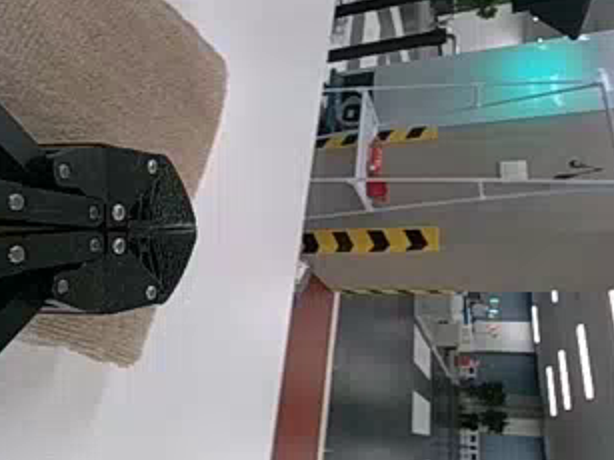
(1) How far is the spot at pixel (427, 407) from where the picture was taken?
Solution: 7275 mm
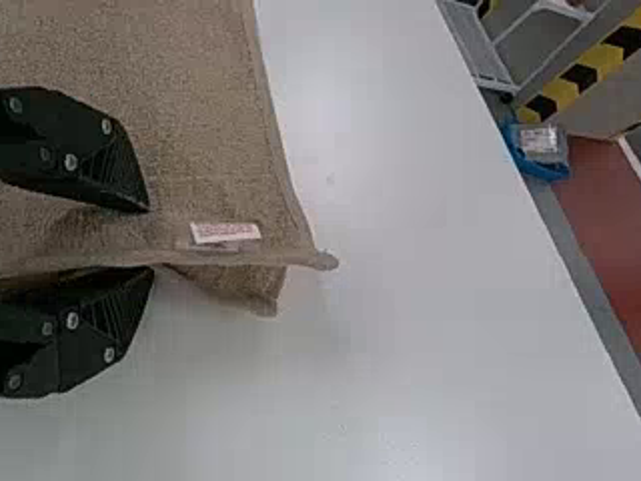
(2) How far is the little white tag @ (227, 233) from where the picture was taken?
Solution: 227 mm
